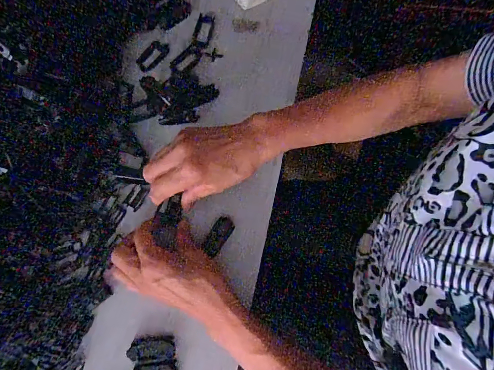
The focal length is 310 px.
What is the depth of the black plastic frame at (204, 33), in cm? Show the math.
Opposite edges: (209, 14), (199, 47)
True size ≈ 4.7 cm
Size in the image = √((209 − 199)² + (47 − 14)²) = 34 px
Depth = focal length × true size ÷ size in the image = 310 × 4.7 ÷ 34 = 42.9 cm
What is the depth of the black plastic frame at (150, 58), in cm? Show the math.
Opposite edges: (140, 70), (167, 43)
True size ≈ 5.2 cm
Size in the image = √((167 − 140)² + (70 − 43)²) = 38 px
Depth = focal length × true size ÷ size in the image = 310 × 5.2 ÷ 38 = 42.4 cm
